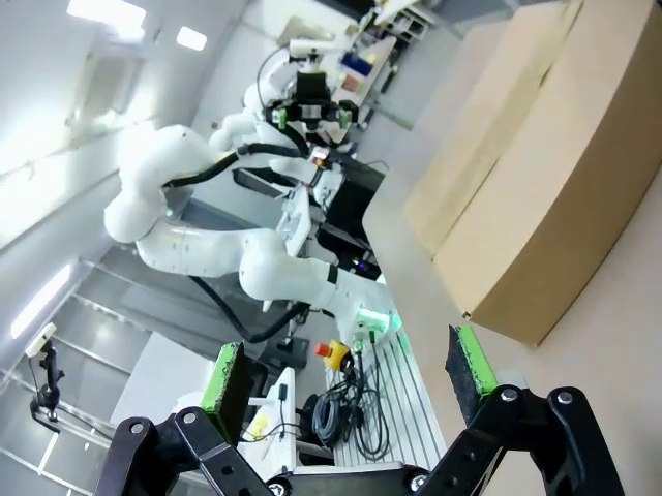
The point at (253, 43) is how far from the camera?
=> 201.4 inches
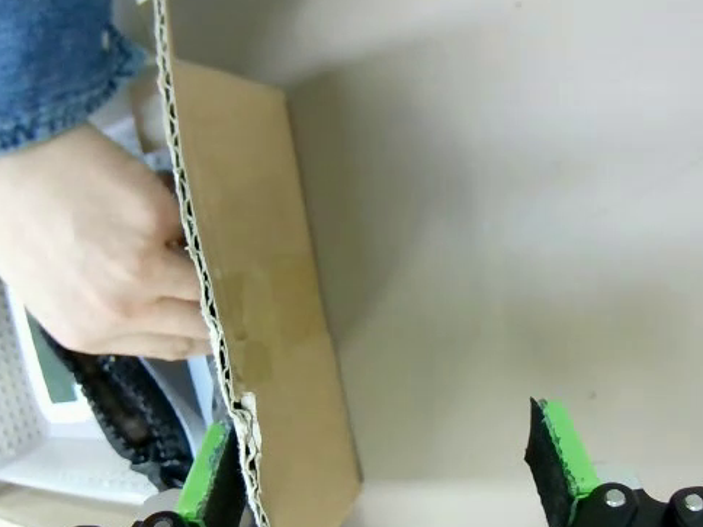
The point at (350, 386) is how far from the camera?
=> 12.1 inches
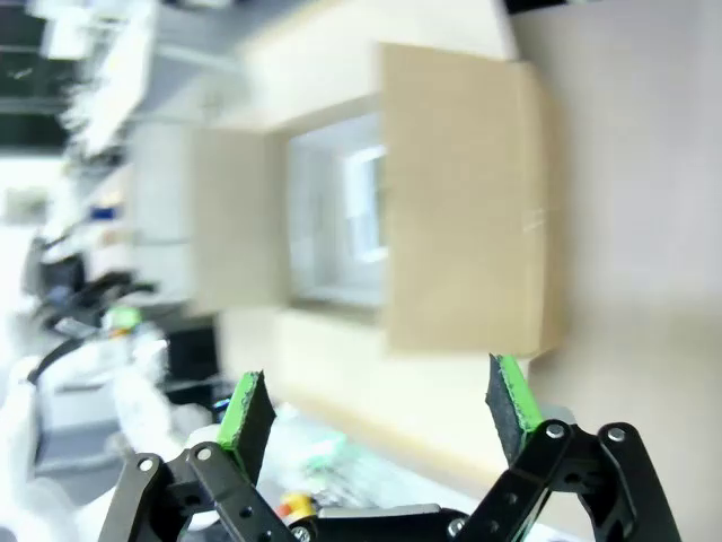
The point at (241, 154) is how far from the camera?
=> 21.0 inches
